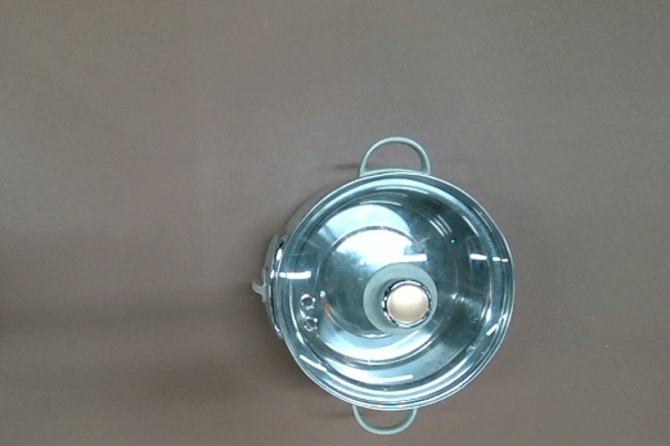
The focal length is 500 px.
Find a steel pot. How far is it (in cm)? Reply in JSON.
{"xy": [386, 287], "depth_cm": 45.3}
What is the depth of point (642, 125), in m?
0.598
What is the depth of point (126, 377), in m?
0.645
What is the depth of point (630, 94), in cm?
59.3
